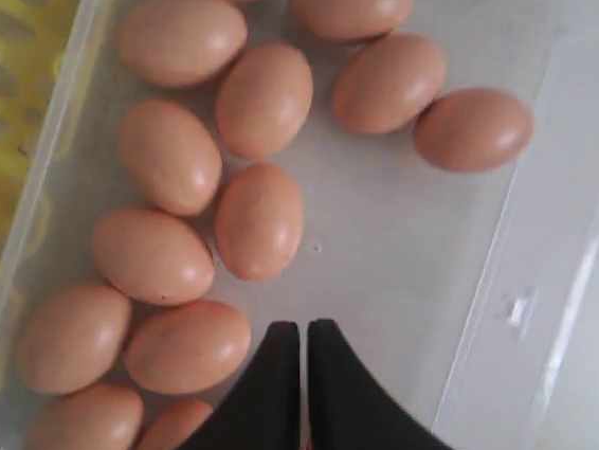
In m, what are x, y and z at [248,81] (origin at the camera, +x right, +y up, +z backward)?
(-0.023, 0.064, -0.231)

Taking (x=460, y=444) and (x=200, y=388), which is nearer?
(x=200, y=388)

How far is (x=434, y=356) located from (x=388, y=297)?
4.4 cm

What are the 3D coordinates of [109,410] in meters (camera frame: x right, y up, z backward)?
(-0.083, -0.081, -0.231)

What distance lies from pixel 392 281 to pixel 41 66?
202 mm

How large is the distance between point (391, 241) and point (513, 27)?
0.140 m

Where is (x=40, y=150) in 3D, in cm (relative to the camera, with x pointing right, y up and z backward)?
(-10.0, 2.9, -20.2)

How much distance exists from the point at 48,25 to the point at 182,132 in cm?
7.0

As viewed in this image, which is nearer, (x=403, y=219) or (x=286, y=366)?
(x=286, y=366)

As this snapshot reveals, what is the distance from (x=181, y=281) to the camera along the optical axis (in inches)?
9.16

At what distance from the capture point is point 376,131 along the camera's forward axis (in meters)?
0.251

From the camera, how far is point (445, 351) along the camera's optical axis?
301mm

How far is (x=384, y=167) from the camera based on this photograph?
288 millimetres

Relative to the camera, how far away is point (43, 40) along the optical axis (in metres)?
0.218

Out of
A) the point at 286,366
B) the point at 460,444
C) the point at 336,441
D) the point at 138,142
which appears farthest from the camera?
the point at 460,444

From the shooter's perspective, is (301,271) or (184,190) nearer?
(184,190)

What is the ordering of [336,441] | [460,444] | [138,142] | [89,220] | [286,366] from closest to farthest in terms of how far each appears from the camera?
[336,441]
[286,366]
[138,142]
[89,220]
[460,444]

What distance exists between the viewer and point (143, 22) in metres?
0.225

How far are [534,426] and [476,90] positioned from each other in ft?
0.662

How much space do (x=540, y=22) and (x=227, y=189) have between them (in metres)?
0.204

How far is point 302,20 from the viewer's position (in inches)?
9.63

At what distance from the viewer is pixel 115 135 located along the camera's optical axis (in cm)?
26.5

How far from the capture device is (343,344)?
4.11 inches
